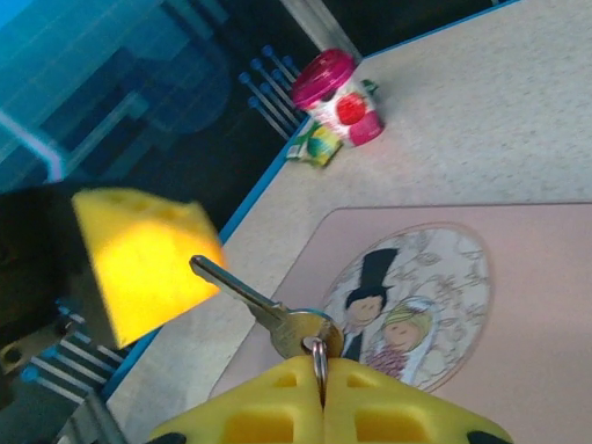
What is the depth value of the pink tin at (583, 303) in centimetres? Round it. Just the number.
18
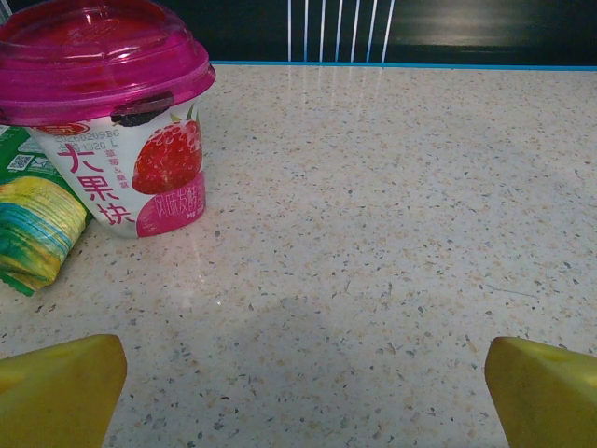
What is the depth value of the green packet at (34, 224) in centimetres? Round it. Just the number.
20
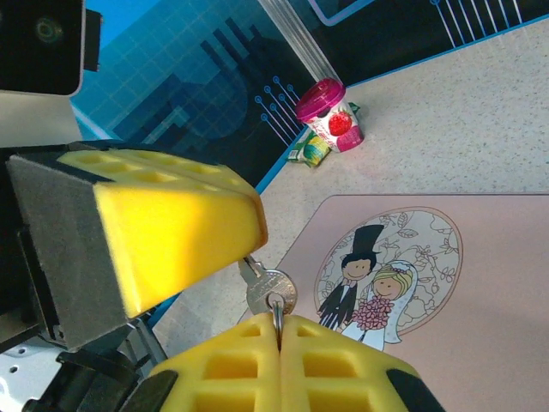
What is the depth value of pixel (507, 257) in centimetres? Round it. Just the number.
19
